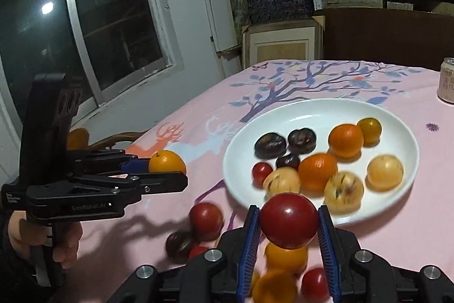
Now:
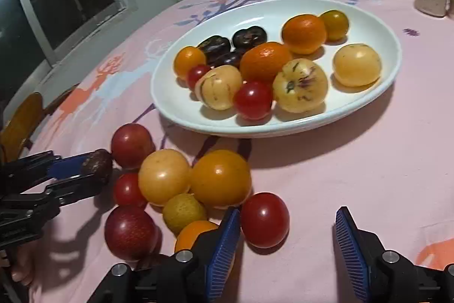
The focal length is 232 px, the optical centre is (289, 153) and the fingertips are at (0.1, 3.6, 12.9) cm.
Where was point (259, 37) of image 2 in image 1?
[310, 139]
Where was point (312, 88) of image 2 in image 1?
[353, 194]
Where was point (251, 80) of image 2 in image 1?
[307, 183]
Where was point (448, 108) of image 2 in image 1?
out of view
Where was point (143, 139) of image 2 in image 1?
[216, 217]
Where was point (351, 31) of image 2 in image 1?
[382, 135]
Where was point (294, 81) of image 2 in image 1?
[341, 190]
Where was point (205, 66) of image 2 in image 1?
[267, 163]
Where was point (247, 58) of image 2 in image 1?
[304, 164]
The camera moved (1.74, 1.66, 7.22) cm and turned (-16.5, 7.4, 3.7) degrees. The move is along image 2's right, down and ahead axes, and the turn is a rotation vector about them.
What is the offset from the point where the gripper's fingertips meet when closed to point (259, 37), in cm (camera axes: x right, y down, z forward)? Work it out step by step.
Match in image 1: (310, 139)
Lens distortion: too large to triangulate
Estimated depth ≈ 23.0 cm
Right of the camera ≈ -3.2 cm
Down from the camera ≈ -12.8 cm
Offset = (right, down, depth) − fingertips = (-3.2, -12.8, 23.0) − (0.1, 3.6, 12.9) = (-3.3, -16.4, 10.1) cm
Between the fingers? no
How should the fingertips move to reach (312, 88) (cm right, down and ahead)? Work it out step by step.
Match in image 1: (353, 194)
Lens distortion: too large to triangulate
Estimated depth ≈ 15.3 cm
Right of the camera ≈ 1.6 cm
Down from the camera ≈ -4.5 cm
Offset = (right, down, depth) − fingertips = (1.6, -4.5, 15.3) − (0.1, 3.6, 12.9) = (1.5, -8.1, 2.4) cm
Between the fingers? no
